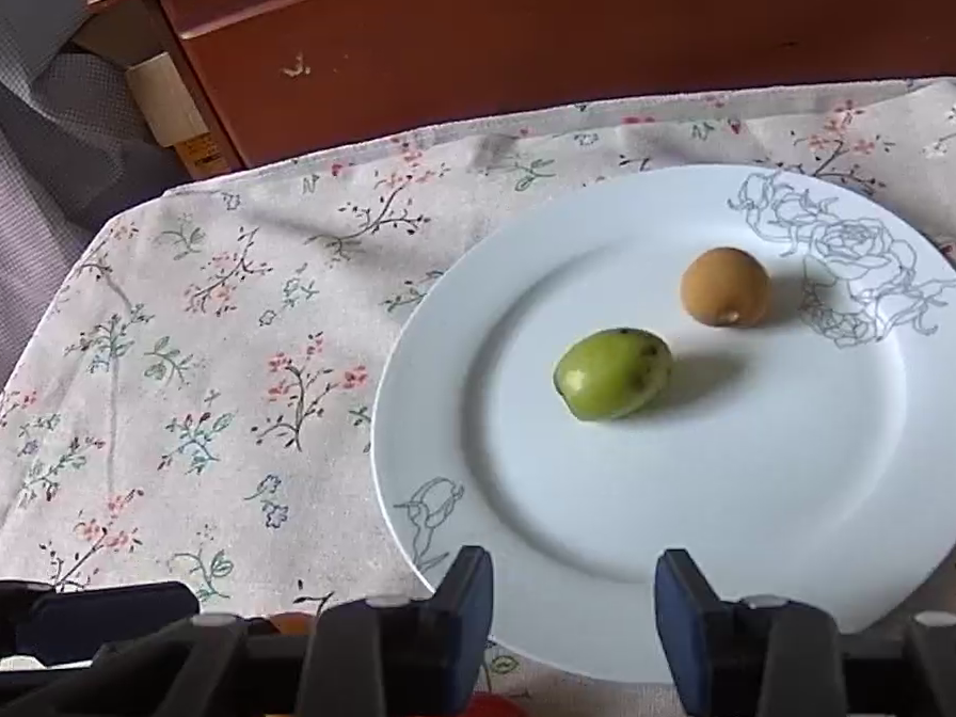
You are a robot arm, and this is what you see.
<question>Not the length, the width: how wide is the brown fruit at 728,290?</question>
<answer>about 30mm</answer>
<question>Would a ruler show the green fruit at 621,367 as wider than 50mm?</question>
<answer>no</answer>
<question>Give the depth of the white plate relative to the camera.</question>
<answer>about 231mm</answer>
